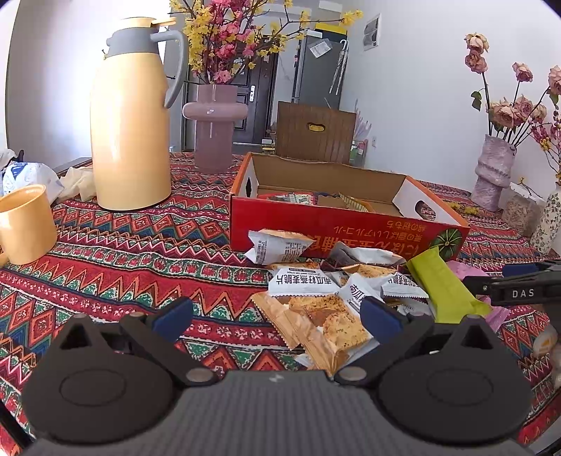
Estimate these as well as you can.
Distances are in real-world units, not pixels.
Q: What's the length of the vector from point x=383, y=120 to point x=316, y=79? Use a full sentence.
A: The real-world distance between point x=383, y=120 and point x=316, y=79 is approximately 1.382 meters.
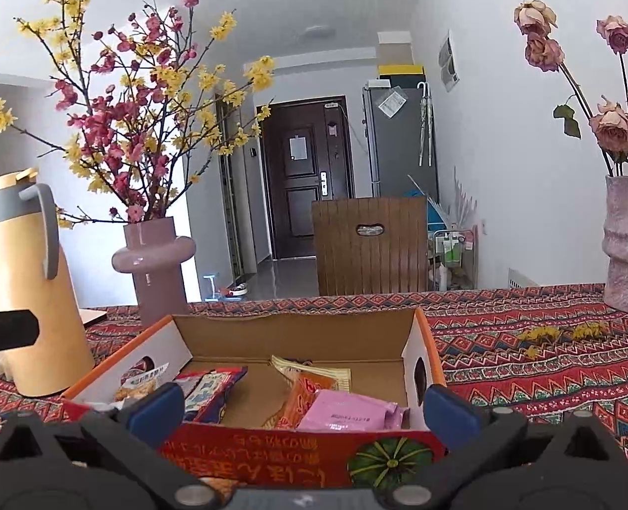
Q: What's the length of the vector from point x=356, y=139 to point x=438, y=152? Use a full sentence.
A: The real-world distance between point x=356, y=139 and point x=438, y=152 is approximately 1.900 meters.
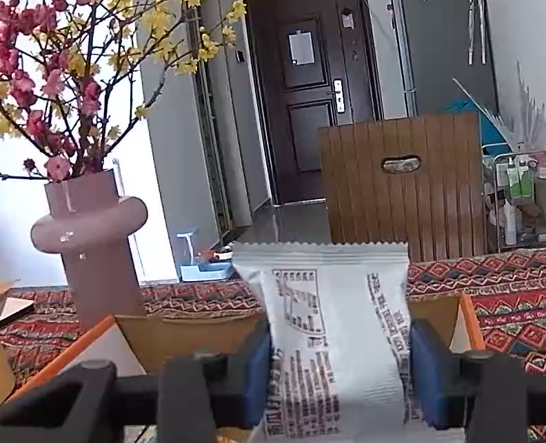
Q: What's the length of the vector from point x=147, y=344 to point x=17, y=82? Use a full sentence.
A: The real-world distance between point x=147, y=344 and point x=17, y=82 is approximately 0.280 meters.
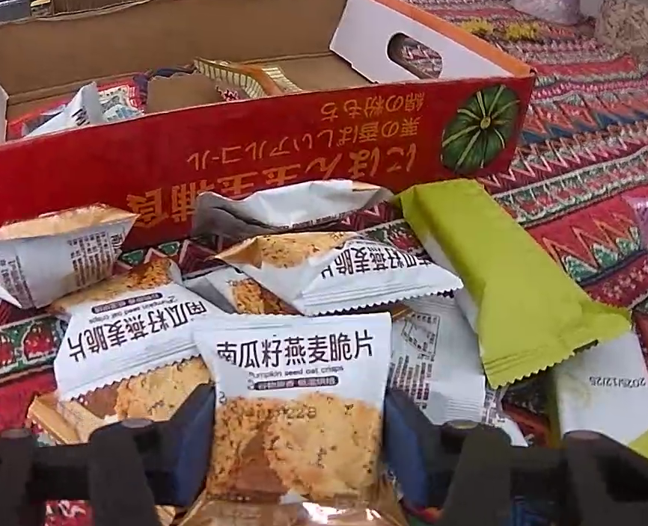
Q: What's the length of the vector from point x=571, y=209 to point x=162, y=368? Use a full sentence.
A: The real-world distance between point x=571, y=209 and point x=162, y=368 is approximately 0.256 meters.
